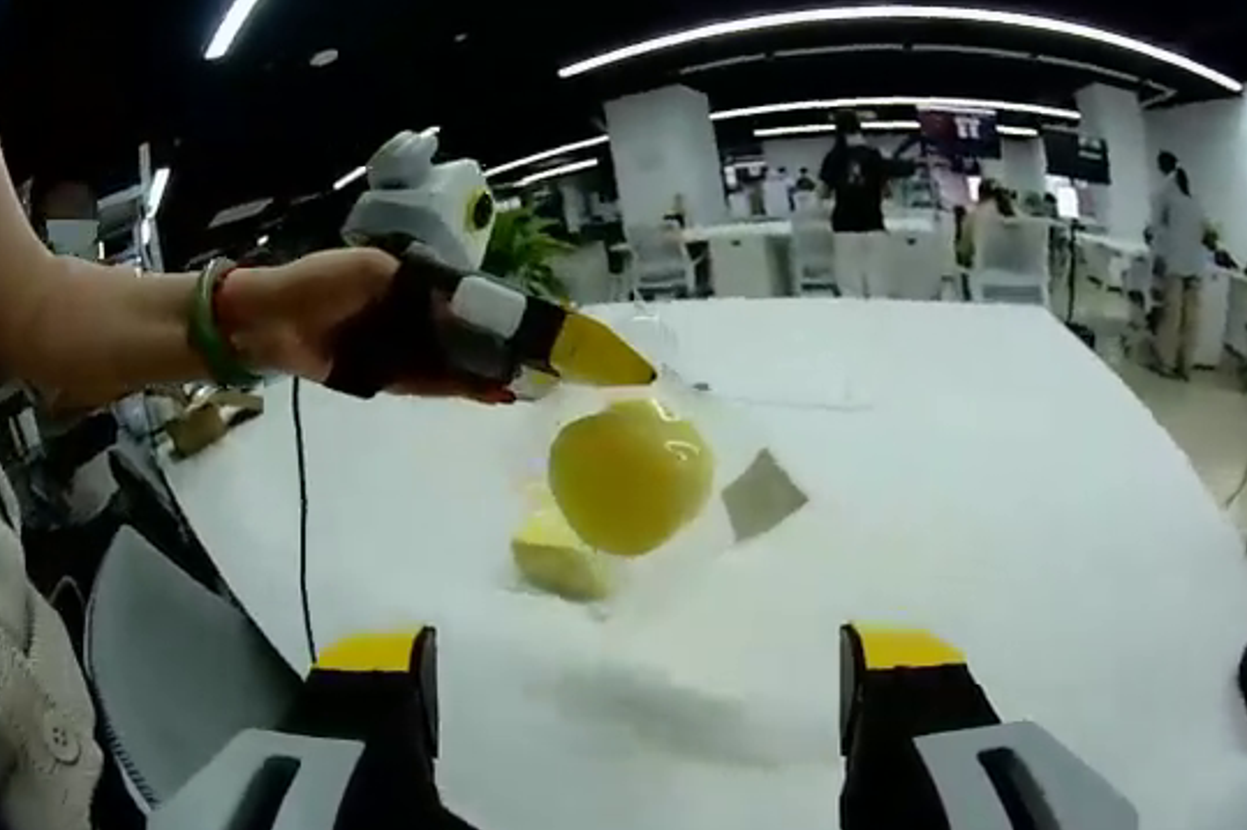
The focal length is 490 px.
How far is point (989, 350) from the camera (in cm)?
67.2
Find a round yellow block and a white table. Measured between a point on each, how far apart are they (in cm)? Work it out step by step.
Round yellow block: at (630, 475), depth ≈ 22.6 cm
White table: at (1005, 519), depth ≈ 33.4 cm
Difference across the image ≈ 33.2 cm
Depth difference = 33.4 − 22.6 = 10.8 cm
Total distance = √(difference across the image² + depth difference²) = √(33.2² + 10.8²) = 34.9 cm
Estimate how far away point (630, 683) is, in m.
0.283
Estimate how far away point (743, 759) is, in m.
0.219
